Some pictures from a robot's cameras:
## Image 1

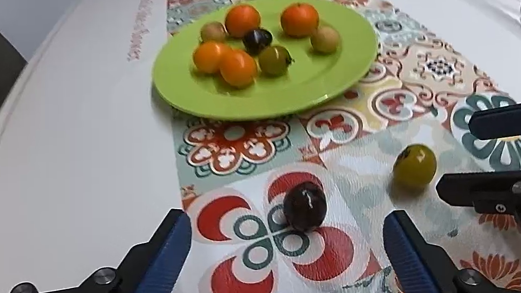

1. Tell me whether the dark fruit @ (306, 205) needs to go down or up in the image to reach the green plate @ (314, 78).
up
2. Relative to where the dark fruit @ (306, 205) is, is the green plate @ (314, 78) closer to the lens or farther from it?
farther
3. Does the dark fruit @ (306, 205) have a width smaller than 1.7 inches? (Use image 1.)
yes
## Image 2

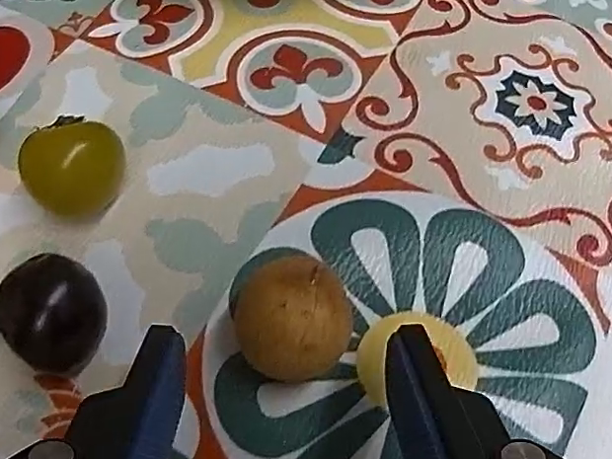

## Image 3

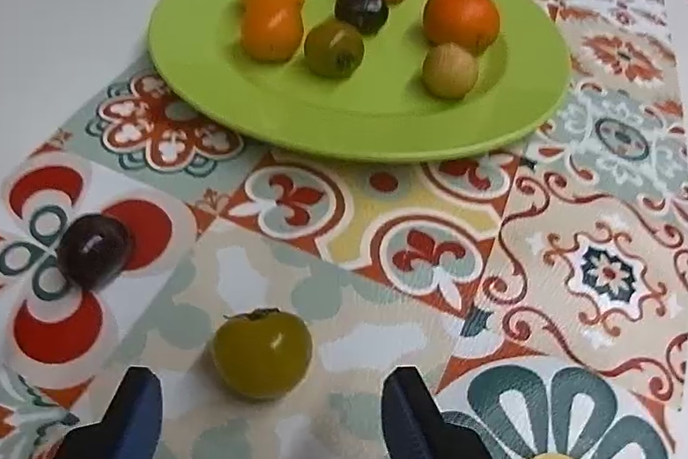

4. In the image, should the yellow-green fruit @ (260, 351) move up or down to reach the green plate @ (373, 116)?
up
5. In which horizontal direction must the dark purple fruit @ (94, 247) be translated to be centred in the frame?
right
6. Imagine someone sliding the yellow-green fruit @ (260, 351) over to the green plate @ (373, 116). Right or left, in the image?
right
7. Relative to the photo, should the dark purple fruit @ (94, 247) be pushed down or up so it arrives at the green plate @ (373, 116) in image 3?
up
